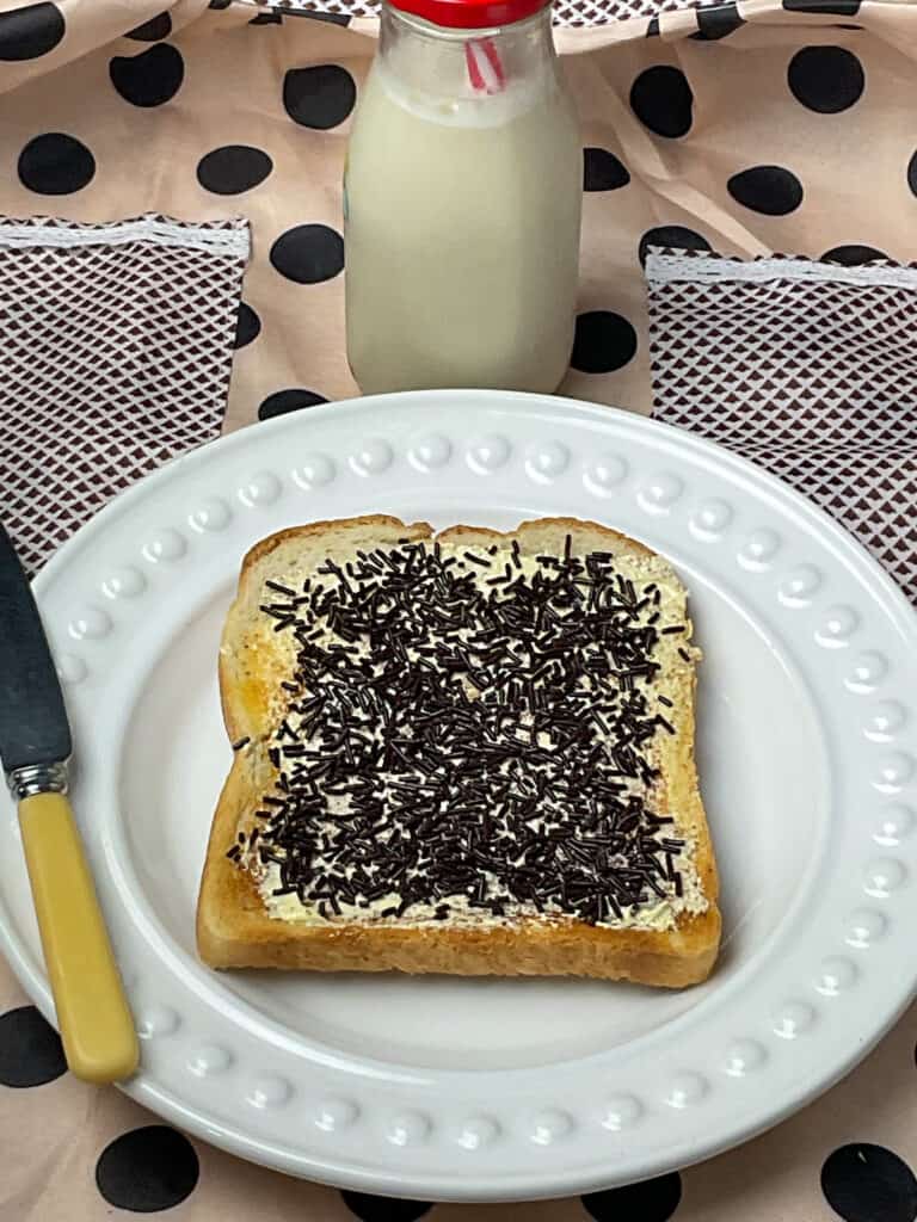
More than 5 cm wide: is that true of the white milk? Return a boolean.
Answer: true
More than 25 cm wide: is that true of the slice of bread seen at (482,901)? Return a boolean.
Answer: false
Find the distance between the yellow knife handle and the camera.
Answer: Maybe 53.7 cm.
